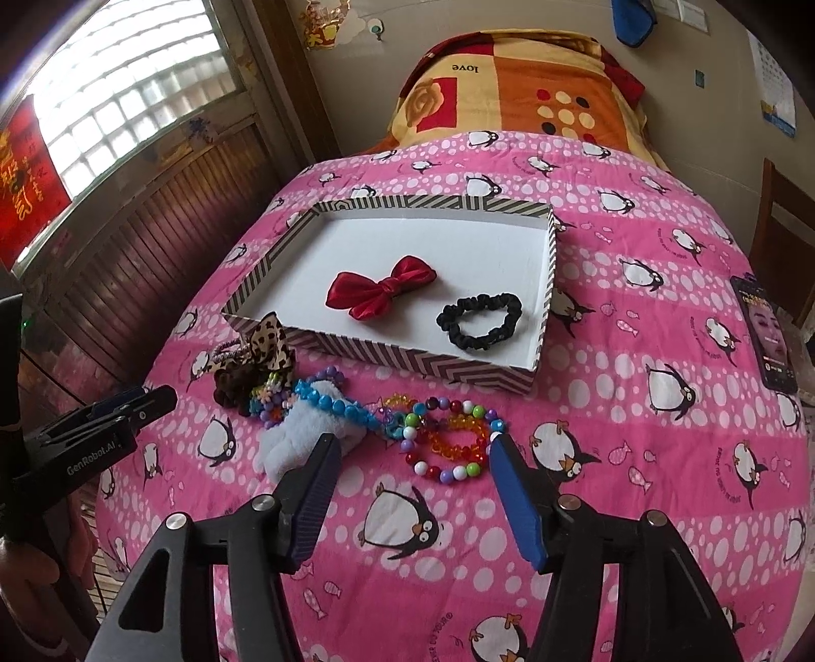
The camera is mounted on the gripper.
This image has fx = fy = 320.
In the camera's image, would moving the black scrunchie seen at <482, 302> straight to the left head it toward the red bow seen at <357, 293>? yes
If the gripper drifted off the black scrunchie seen at <482, 302> and ended up over the red bow seen at <357, 293>, which way did it drift, right or left? left
